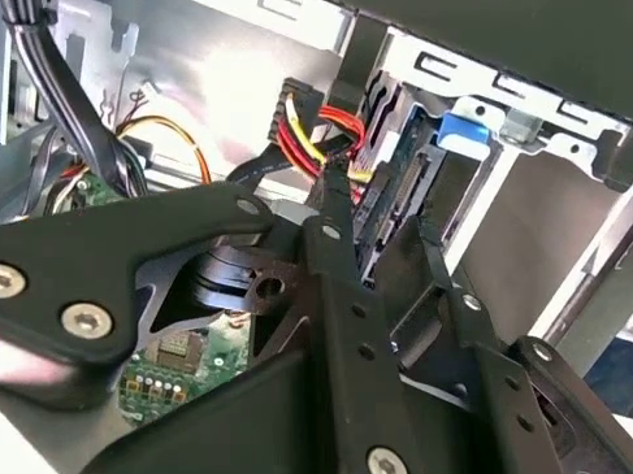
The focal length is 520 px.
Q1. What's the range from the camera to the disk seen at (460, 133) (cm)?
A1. It's roughly 16.4 cm from the lens.

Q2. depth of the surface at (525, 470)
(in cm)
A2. About 7.0 cm.

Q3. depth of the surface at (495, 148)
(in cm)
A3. 17.9 cm, roughly.

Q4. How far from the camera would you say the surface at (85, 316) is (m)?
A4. It's 0.069 m away.

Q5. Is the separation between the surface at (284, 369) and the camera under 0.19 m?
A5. Yes.

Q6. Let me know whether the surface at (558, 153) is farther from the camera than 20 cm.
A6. No.

